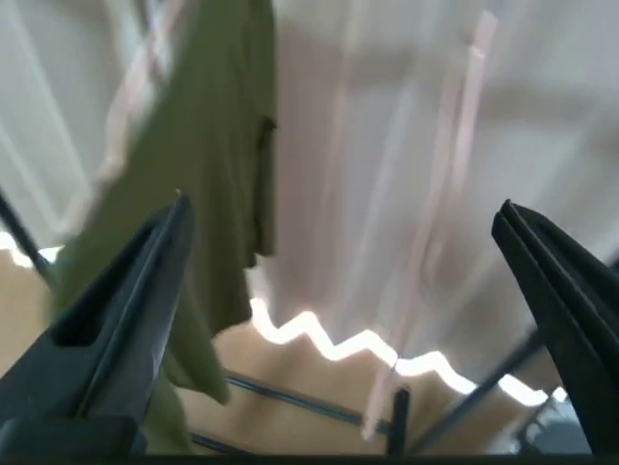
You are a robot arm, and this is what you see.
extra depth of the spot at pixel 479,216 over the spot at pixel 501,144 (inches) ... 5
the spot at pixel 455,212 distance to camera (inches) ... 28
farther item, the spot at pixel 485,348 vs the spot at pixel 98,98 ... spot at pixel 485,348
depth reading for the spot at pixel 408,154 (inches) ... 25
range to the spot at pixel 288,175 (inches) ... 29
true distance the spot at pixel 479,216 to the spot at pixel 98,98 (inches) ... 26
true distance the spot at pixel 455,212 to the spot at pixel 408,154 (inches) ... 6
